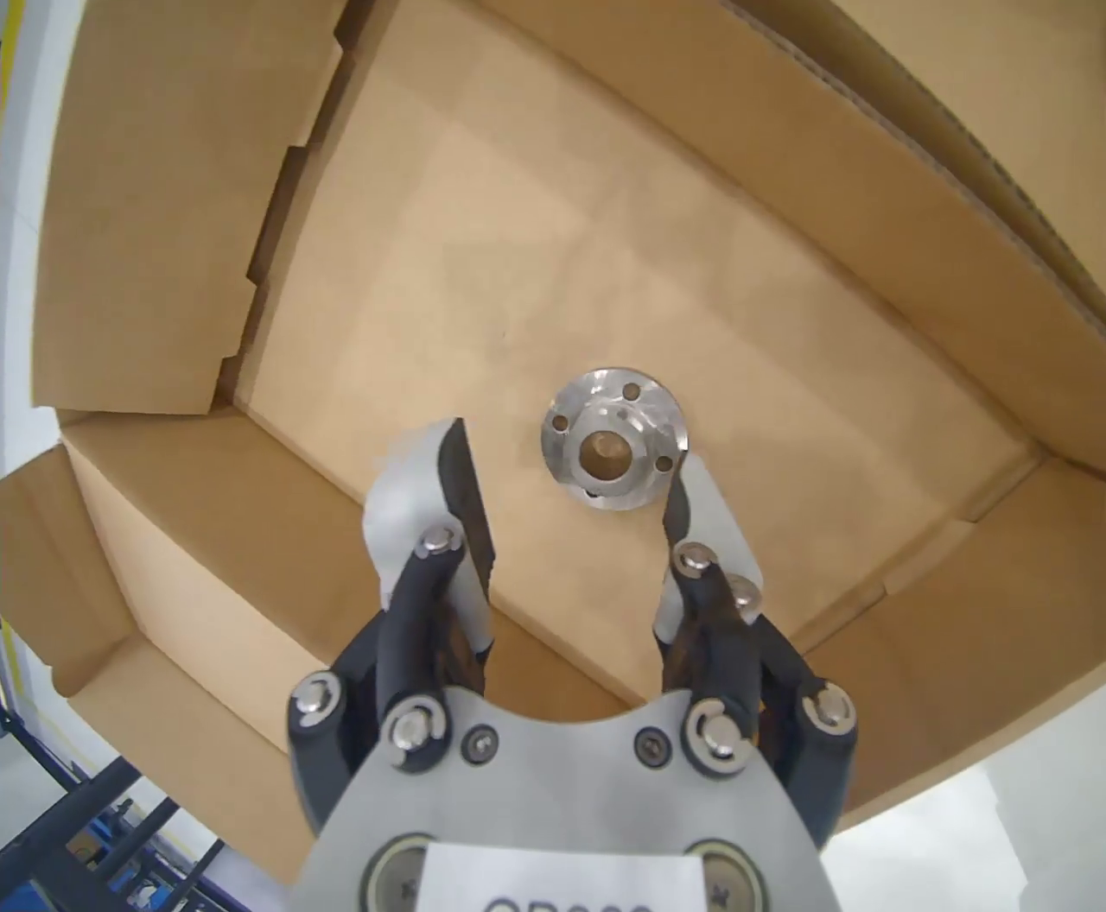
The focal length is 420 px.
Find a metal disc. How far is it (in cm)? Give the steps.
Pixel: (612, 432)
Opposite edges: (581, 500), (645, 374)
Size in pixels = sqrt((645 - 581)^2 + (500 - 374)^2) = 141 px
Actual size: about 5.3 cm
Depth = focal length * actual size / size in pixels = 420 * 5.3 / 141 = 15.8 cm
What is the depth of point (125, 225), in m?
0.111
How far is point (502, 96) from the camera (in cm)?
12.2
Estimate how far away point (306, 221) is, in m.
0.150
